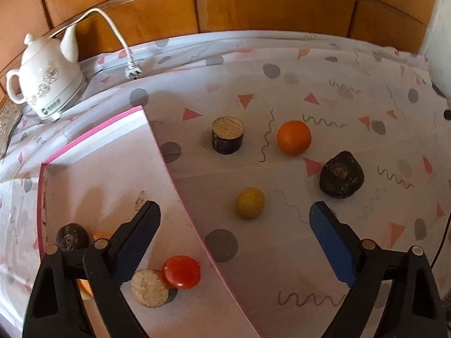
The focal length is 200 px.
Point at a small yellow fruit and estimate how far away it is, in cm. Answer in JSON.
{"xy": [250, 203], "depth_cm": 16.7}
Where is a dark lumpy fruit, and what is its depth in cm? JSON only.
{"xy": [342, 178], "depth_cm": 17.6}
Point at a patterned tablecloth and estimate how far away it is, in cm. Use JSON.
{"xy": [348, 102], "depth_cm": 28.4}
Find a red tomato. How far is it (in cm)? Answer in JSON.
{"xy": [182, 271], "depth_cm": 12.4}
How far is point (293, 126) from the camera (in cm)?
20.7
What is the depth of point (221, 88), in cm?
29.7
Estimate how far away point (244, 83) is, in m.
0.304
